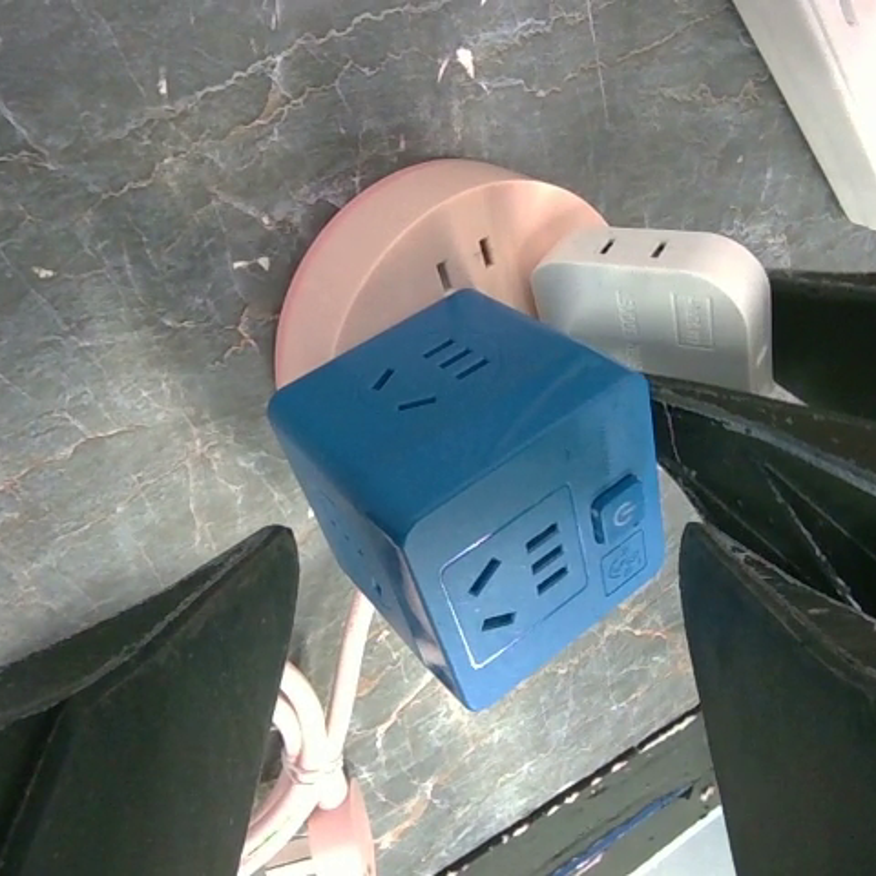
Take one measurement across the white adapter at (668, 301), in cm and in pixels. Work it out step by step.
Actual span ≈ 5.8 cm
Opposite edges: (532, 276), (770, 320)
Apparent span = sqrt((770 - 532)^2 + (320 - 276)^2) = 242 px
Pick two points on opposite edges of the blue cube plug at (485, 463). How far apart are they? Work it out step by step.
Actual span ≈ 7.7 cm
Opposite edges: (385, 331), (601, 615)
Apparent span = sqrt((601 - 385)^2 + (615 - 331)^2) = 357 px
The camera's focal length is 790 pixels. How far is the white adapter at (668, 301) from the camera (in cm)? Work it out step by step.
Depth = focal length * actual span / apparent span = 790 * 5.8 / 242 = 18.9 cm
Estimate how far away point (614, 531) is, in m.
0.16
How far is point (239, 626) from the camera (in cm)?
11.3
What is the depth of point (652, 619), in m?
0.38
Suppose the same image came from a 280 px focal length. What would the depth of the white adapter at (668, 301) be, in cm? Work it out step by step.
Depth = focal length * actual span / apparent span = 280 * 5.8 / 242 = 6.7 cm
